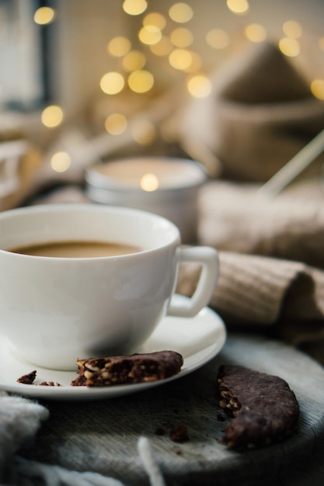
Depth of point column 97, row 181 minus depth of point column 239, row 396? Reply in plain English.
Approximately 180 millimeters.
Is the cup handle at pixel column 203, row 282 less than 1000 millimeters out from the lens? Return a boolean.
True
please estimate depth for point column 150, row 199
Reply in plain English.
Depth: 581 millimeters.
Please report the distance between the lens and point column 315, row 410. Reply in plain English.
Point column 315, row 410 sits about 434 millimeters away.
